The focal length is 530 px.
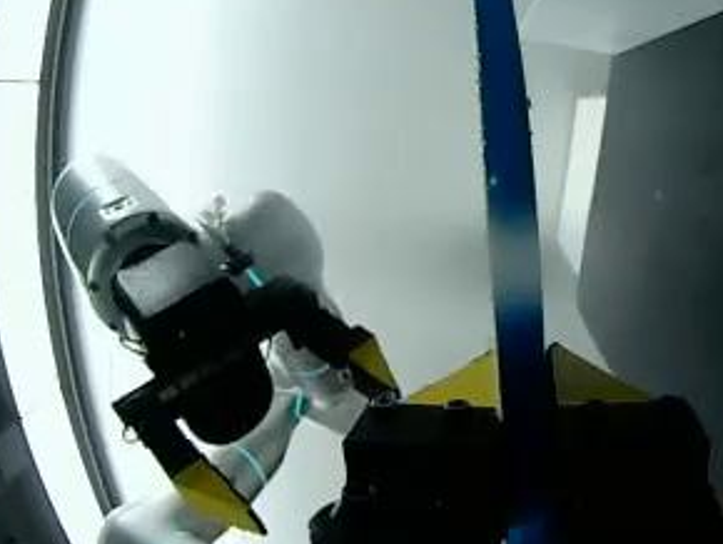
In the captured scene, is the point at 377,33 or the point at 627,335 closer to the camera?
the point at 627,335

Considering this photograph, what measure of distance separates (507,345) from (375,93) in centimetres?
156.4

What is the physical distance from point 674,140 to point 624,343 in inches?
8.60

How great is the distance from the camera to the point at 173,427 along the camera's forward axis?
24.8 centimetres

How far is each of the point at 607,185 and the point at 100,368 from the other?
2.256m

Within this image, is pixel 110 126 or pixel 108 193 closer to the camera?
pixel 108 193

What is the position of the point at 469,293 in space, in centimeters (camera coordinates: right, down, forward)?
(35.0, 7.0, 170.1)

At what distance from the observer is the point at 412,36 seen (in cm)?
147.1

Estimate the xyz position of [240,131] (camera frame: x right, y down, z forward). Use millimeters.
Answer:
(-417, -438, 1681)

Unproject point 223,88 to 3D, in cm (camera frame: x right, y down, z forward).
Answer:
(-48.8, -57.0, 164.8)

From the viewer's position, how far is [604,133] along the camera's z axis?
617 millimetres

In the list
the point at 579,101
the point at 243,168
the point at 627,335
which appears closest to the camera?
the point at 627,335

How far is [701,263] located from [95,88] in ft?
6.684

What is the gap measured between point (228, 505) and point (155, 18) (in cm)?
183.4

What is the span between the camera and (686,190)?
0.362 m

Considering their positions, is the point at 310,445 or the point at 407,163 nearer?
the point at 407,163

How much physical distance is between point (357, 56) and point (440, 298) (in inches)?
31.96

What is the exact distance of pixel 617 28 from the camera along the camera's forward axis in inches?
16.94

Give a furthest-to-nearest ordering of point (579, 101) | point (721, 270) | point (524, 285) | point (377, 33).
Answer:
point (377, 33), point (579, 101), point (721, 270), point (524, 285)

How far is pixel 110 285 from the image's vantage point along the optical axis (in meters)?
0.318

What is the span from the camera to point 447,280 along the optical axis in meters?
1.701

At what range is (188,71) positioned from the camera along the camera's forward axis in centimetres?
165.7

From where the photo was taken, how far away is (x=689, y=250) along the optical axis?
35.3cm
